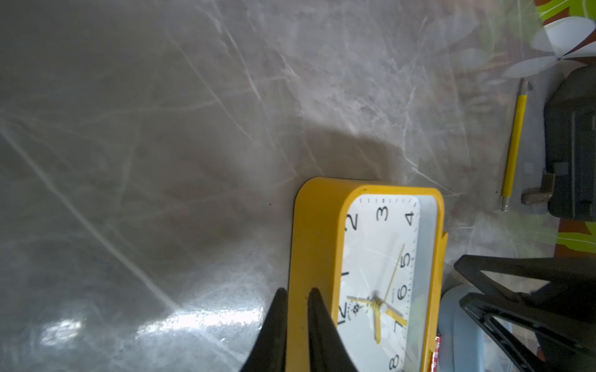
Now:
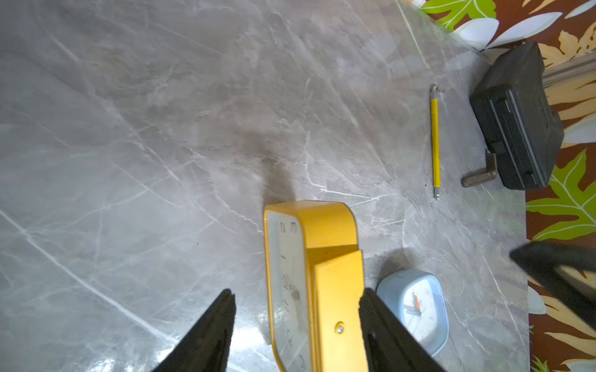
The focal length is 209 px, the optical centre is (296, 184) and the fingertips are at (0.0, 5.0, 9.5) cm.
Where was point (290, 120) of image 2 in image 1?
[399, 64]
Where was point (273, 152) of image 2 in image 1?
[376, 100]
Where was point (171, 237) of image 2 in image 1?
[238, 186]
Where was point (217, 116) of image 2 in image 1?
[323, 22]
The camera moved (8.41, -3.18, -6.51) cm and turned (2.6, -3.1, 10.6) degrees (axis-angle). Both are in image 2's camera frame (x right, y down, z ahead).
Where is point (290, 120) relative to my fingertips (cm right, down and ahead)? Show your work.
Match in image 1: (399, 64)
Lens distortion: small
Without the rotation = (399, 64) rotated by (-2.6, 3.1, -10.6) degrees = (387, 56)
Parallax in x = 387 − 290 = 97 px
Pixels from centre = 387 − 296 = 91 px
Depth = (focal length × move right − pixels from centre × move ahead) ÷ parallax = (209 × 8.41 − 91 × (-6.51)) ÷ 97 = (1757.69 − (-592.41)) ÷ 97 = 2350.1 ÷ 97 = 24.2 cm
Right of the camera ≈ -0.7 cm
Down from the camera ≈ -7.0 cm
Offset = (right, down, depth) − fingertips = (-0.7, -7.0, 24.2) − (0.0, 5.0, 9.5) = (-0.7, -12.0, 14.7) cm
Between the fingers? no
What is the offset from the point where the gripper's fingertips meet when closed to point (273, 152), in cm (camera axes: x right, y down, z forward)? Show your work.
Match in image 1: (376, 100)
Lens distortion: small
Without the rotation = (376, 100) rotated by (-2.6, 3.1, -10.6) degrees = (371, 95)
Parallax in x = 371 − 273 = 98 px
Pixels from centre = 371 − 296 = 75 px
Depth = (focal length × move right − pixels from centre × move ahead) ÷ parallax = (209 × 8.41 − 75 × (-6.51)) ÷ 98 = (1757.69 − (-488.25)) ÷ 98 = 2245.94 ÷ 98 = 22.9 cm
Right of the camera ≈ -2.5 cm
Down from the camera ≈ -3.3 cm
Offset = (right, down, depth) − fingertips = (-2.5, -3.3, 22.9) − (0.0, 5.0, 9.5) = (-2.5, -8.3, 13.4) cm
Between the fingers? no
